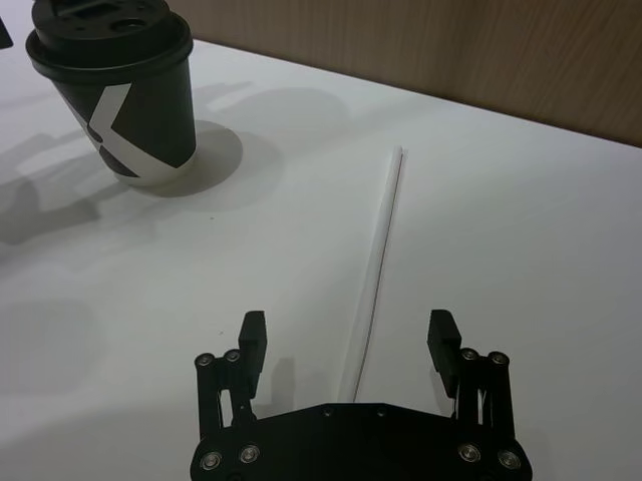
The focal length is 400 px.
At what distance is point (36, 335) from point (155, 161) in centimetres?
12.5

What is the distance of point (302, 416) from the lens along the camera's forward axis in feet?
0.365

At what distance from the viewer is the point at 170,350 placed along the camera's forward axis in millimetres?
205

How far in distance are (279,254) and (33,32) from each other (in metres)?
0.186

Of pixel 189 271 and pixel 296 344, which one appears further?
pixel 189 271

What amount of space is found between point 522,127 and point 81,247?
0.367m

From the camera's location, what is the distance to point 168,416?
18.4cm

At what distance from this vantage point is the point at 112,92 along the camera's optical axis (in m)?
0.217

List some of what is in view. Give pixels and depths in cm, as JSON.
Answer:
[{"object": "straw", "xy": [381, 242], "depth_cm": 26.2}, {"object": "cup", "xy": [120, 89], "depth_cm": 21.7}]

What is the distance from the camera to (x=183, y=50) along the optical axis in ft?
0.751

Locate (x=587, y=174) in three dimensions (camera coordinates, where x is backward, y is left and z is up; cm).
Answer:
(-32.0, -21.7, 5.3)

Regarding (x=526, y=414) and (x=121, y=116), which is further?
(x=121, y=116)

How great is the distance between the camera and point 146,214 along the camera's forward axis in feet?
0.877

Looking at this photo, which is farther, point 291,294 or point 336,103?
point 336,103

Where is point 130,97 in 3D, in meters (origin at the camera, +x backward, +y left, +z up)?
(-0.223, 0.108, 0.081)

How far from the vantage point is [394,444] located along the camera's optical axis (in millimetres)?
102

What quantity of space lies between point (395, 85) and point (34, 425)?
1.243 feet

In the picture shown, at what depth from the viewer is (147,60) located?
0.214 meters
